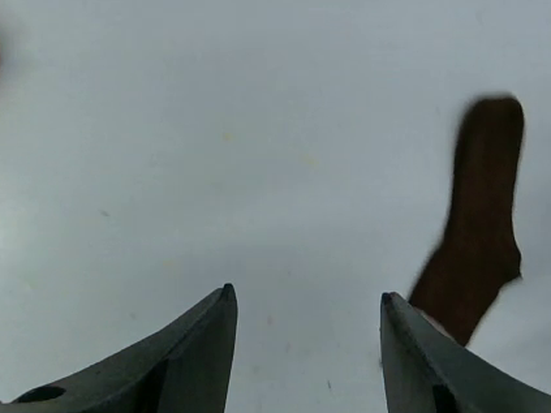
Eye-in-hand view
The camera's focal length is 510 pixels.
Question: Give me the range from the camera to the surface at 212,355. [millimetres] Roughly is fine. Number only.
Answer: 121

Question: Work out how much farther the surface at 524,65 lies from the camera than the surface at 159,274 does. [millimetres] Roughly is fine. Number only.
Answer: 158

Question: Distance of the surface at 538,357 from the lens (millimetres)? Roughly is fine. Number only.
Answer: 516

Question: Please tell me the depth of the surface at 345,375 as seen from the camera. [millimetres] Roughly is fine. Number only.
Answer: 430

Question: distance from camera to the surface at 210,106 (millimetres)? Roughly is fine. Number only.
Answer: 403

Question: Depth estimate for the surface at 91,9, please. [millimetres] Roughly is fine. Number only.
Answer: 376

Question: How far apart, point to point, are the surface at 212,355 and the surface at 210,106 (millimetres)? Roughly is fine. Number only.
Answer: 306

